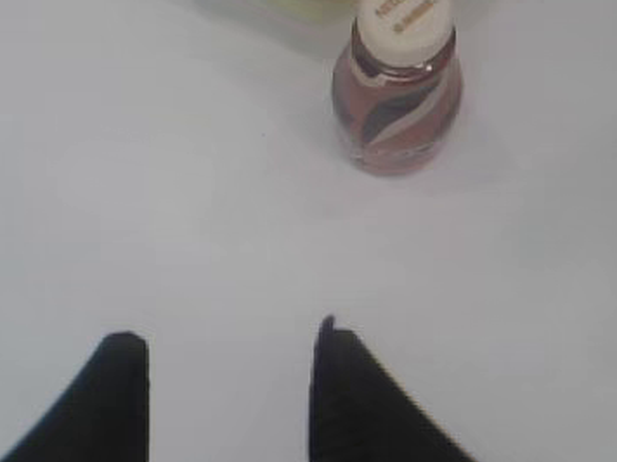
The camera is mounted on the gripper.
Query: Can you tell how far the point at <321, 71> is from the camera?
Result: about 45.6 cm
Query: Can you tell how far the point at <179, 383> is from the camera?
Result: about 44.3 cm
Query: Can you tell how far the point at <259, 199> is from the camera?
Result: about 45.0 cm
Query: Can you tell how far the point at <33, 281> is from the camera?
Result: about 45.5 cm
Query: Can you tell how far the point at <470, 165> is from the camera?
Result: about 44.5 cm
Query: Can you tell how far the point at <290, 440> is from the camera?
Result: about 43.6 cm
